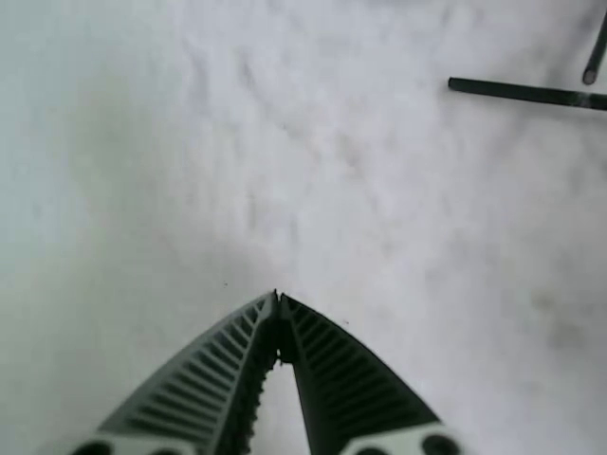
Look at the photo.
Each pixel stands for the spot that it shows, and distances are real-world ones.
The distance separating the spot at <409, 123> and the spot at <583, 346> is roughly 9.2 cm.
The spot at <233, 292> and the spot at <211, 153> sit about 5.5 cm from each other.
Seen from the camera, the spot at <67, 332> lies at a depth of 18.0 cm.
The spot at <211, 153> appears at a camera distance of 16.9 cm.
